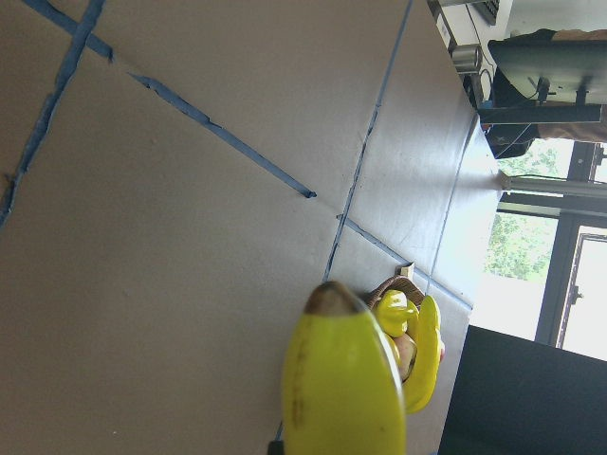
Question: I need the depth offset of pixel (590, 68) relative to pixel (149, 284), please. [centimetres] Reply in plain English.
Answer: The distance from the camera to pixel (590, 68) exceeds that to pixel (149, 284) by 52.3 centimetres.

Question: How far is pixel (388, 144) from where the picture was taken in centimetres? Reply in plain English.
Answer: The photo places pixel (388, 144) at a depth of 69.1 centimetres.

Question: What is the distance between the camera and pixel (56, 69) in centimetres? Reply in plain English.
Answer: The depth of pixel (56, 69) is 29.2 centimetres.

